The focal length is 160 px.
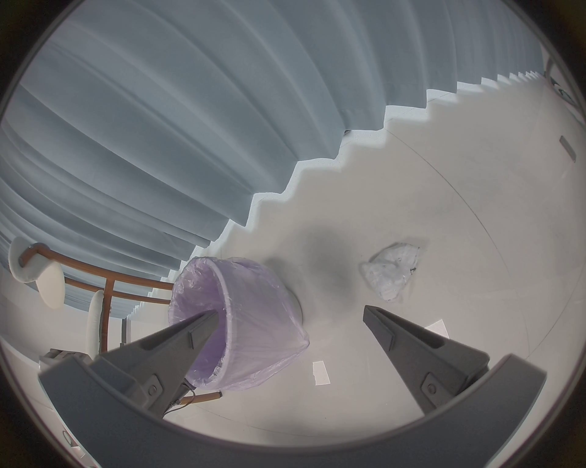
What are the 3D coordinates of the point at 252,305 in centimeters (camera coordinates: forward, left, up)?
(20.7, 5.5, -10.1)

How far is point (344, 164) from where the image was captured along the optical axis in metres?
0.446

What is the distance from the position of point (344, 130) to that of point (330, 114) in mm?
113

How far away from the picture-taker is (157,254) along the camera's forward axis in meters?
0.638

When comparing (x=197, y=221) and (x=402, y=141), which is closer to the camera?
(x=402, y=141)

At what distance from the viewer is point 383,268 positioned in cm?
27.1

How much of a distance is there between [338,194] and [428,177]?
24.1 cm

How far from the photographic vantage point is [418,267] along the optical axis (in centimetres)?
26.0

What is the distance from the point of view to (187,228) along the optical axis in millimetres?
548

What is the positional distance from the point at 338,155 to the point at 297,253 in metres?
0.339

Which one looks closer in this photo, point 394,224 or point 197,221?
point 394,224

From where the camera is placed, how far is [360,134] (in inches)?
17.98

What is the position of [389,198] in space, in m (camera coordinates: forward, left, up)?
(0.340, -0.236, 0.085)

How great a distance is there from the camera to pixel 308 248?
16.86 inches

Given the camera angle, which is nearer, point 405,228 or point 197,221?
point 405,228

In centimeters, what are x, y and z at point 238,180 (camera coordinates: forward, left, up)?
(52.4, 18.8, 18.7)

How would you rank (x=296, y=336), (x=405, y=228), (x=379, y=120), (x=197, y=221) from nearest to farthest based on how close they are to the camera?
(x=296, y=336)
(x=405, y=228)
(x=379, y=120)
(x=197, y=221)

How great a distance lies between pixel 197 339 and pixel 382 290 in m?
0.282

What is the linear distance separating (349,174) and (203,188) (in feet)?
1.409

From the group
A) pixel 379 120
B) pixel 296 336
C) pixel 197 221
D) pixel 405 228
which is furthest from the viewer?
pixel 197 221

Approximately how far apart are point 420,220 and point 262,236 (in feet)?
1.487

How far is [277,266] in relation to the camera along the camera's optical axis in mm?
461

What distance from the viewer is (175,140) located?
0.337 metres
